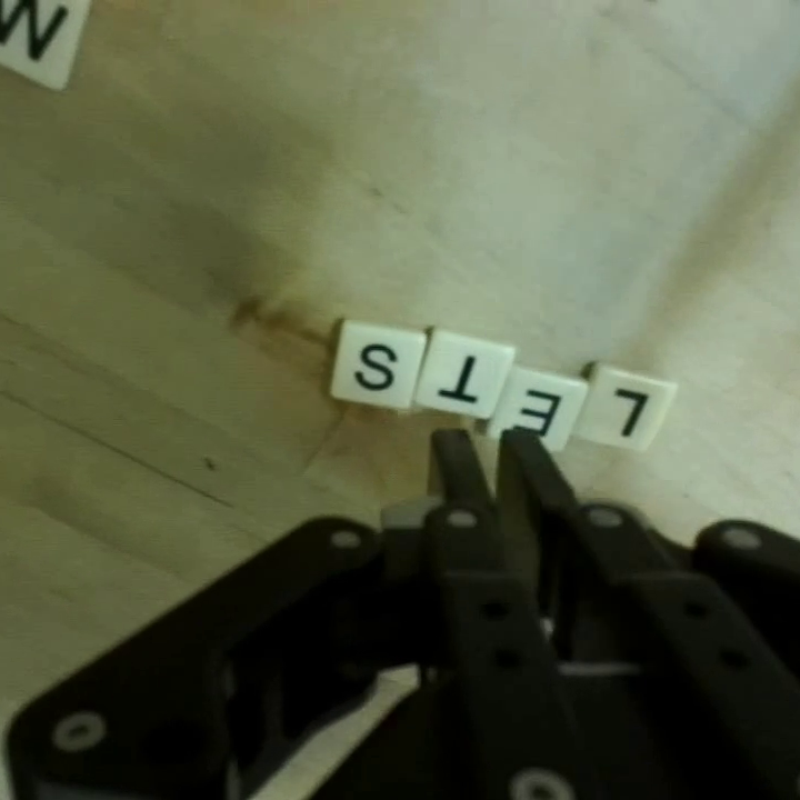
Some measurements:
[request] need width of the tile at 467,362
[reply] Looks like 1.9 centimeters.
